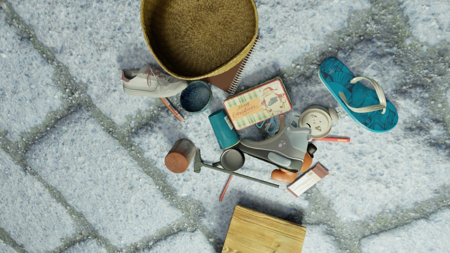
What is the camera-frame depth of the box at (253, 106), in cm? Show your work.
Edge pixels: (228, 117), (286, 92)
True span parallel to the image plane ≈ 20.4 cm
Span in the image = sqrt((286 - 228)^2 + (117 - 92)^2) = 63 px
Focal length ≈ 320 px
Distance from the camera = focal length * true span / span in the image = 320 * 20.4 / 63 = 103.6 cm
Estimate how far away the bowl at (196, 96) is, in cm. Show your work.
Edge pixels: (196, 80), (196, 113)
True span parallel to the image plane ≈ 11.0 cm
Span in the image = 113 - 80 = 33 px
Distance from the camera = focal length * true span / span in the image = 320 * 11.0 / 33 = 106.7 cm
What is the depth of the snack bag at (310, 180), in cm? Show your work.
Edge pixels: (291, 193), (324, 167)
True span parallel to the image plane ≈ 14.8 cm
Span in the image = sqrt((324 - 291)^2 + (193 - 167)^2) = 42 px
Distance from the camera = focal length * true span / span in the image = 320 * 14.8 / 42 = 112.8 cm
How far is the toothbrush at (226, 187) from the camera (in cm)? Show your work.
Edge pixels: (232, 174), (219, 201)
True span parallel to the image plane ≈ 11.3 cm
Span in the image = sqrt((232 - 219)^2 + (201 - 174)^2) = 30 px
Distance from the camera = focal length * true span / span in the image = 320 * 11.3 / 30 = 120.5 cm
